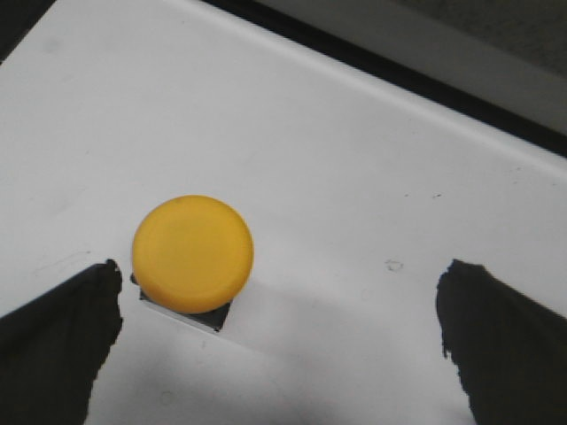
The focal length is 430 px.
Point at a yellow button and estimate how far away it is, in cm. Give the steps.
Location: (191, 248)
Opposite edges: (132, 254), (252, 254)
Span in pixels = 252 - 132 = 120 px
Actual span ≈ 3.7 cm
Depth = focal length * actual span / span in pixels = 430 * 3.7 / 120 = 13.3 cm
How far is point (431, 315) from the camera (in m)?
0.223
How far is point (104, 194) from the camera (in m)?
0.215
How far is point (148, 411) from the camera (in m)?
0.182
